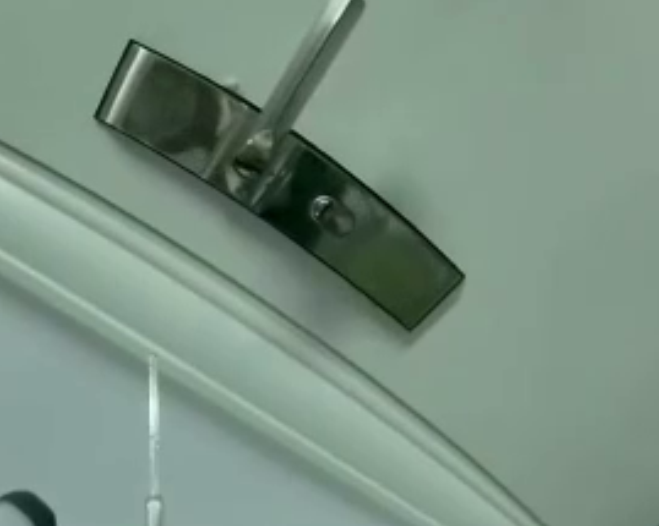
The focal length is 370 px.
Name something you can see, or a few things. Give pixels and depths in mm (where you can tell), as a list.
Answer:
- lock plate (278, 182): 292 mm
- key (153, 451)

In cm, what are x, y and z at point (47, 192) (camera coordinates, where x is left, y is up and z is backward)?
(23.4, 7.8, -26.7)

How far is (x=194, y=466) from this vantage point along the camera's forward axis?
38.4cm

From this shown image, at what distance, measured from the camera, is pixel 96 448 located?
35.8cm

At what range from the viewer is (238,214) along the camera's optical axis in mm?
307

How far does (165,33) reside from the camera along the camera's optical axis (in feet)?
0.836

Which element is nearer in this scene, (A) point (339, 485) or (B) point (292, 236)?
(B) point (292, 236)

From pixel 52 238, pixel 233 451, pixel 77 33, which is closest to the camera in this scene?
pixel 77 33

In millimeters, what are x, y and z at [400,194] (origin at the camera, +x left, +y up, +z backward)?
(-56, 54, -321)

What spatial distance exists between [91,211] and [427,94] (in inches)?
11.22

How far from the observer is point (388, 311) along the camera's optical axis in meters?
0.344

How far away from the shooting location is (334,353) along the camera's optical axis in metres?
0.363

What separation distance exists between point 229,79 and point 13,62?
0.184 metres

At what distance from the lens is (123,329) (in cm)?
29.6

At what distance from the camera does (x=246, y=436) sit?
38.0cm

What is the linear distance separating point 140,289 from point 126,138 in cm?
13.2

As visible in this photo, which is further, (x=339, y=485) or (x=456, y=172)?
(x=339, y=485)

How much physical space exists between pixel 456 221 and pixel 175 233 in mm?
234
